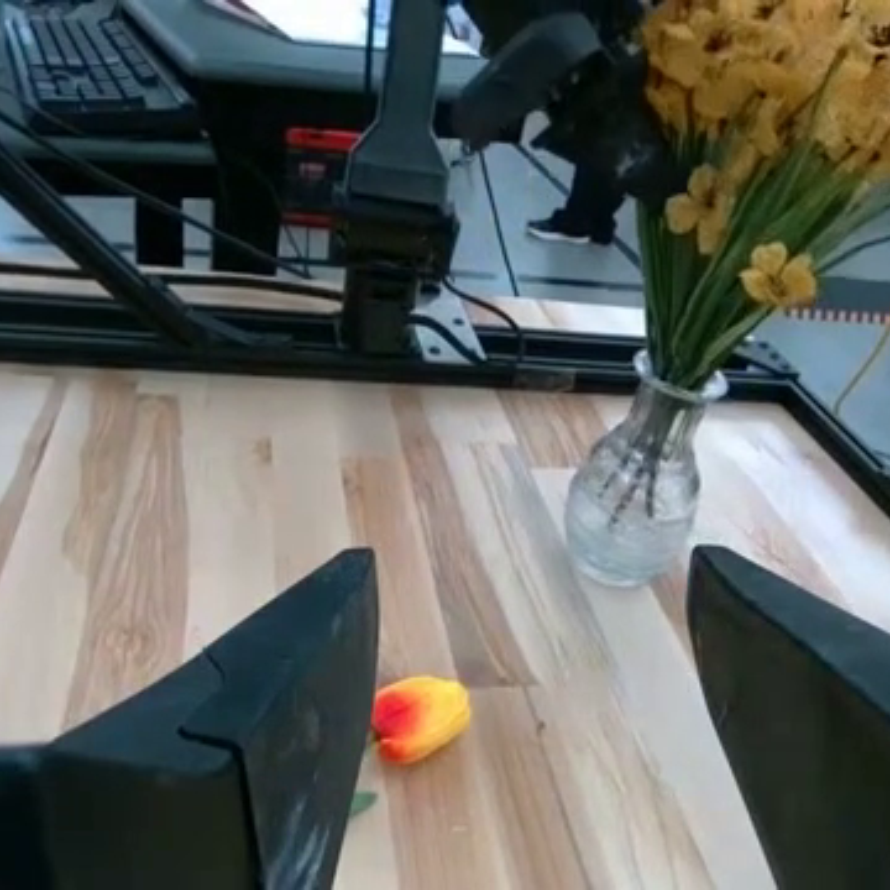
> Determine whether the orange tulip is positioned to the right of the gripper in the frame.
nope
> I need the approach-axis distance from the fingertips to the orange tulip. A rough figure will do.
187 mm
